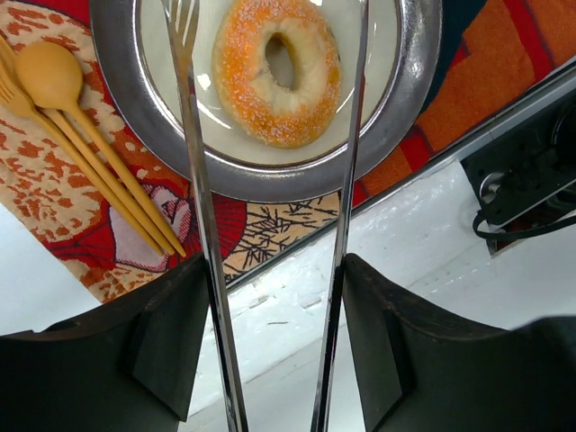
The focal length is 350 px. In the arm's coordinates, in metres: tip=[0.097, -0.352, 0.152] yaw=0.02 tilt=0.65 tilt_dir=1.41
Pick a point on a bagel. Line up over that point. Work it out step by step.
Bagel: pixel (286, 117)
Spot straight below the gripper: (262, 205)
Error right in the picture ≈ 0.016 m
Error up in the picture ≈ 0.061 m
Picture right, in the arm's axes = (cos(yaw), sin(yaw)) = (cos(0.02), sin(0.02)) = (1.000, 0.020)
Picture up, in the arm's axes = (-sin(yaw), cos(yaw)) = (-0.020, 1.000)
Move = error right × picture right + error up × picture up = 0.016 × (1.000, 0.020) + 0.061 × (-0.020, 1.000) = (0.015, 0.061) m
Target = tip + move = (0.097, -0.352) + (0.015, 0.061) = (0.112, -0.291) m
Length of the move = √(0.015² + 0.061²) = 0.063 m
Lined up before moving (within 0.02 m)? 0.063 ≥ 0.02, so no
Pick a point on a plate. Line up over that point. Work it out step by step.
Plate: pixel (248, 170)
Spot straight below the gripper: (262, 205)
Error right in the picture ≈ -0.008 m
Error up in the picture ≈ 0.025 m
Picture right, in the arm's axes = (cos(yaw), sin(yaw)) = (cos(0.02), sin(0.02)) = (1.000, 0.020)
Picture up, in the arm's axes = (-sin(yaw), cos(yaw)) = (-0.020, 1.000)
Move = error right × picture right + error up × picture up = -0.008 × (1.000, 0.020) + 0.025 × (-0.020, 1.000) = (-0.009, 0.025) m
Target = tip + move = (0.097, -0.352) + (-0.009, 0.025) = (0.088, -0.327) m
Length of the move = √((-0.009)² + 0.025²) = 0.027 m
Lined up before moving (within 0.02 m)? 0.027 ≥ 0.02, so no
